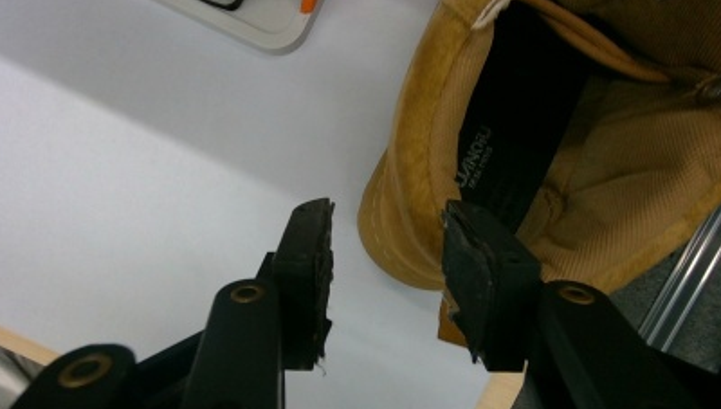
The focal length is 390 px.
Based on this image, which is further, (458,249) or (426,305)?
(426,305)

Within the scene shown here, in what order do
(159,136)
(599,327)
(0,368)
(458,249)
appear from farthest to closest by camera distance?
(0,368) → (159,136) → (458,249) → (599,327)

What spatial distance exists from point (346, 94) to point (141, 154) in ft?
0.458

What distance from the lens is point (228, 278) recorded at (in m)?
0.258

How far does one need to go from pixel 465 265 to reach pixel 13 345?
0.317 m

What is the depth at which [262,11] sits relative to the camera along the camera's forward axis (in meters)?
0.241

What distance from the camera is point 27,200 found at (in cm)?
25.1

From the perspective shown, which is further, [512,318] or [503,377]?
[503,377]

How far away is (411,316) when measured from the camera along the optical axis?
262 mm

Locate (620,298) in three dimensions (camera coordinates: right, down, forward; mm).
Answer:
(650, 234, 984)

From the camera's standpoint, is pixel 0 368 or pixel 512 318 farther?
pixel 0 368

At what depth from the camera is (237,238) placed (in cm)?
25.7

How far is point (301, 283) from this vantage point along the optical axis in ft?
0.248

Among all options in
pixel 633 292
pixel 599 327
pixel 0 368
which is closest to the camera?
pixel 599 327

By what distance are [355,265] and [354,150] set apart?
7.6 centimetres

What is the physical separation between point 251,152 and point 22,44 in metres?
0.162

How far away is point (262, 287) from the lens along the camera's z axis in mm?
74

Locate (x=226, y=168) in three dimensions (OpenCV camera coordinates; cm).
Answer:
(-8.8, -2.4, 25.4)

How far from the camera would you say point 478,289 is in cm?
8.1

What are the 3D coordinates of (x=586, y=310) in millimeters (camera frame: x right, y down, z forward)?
(38, 18, 67)

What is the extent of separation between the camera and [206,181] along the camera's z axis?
0.254m

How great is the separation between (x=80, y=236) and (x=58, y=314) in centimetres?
5.5

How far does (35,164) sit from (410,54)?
0.255 meters
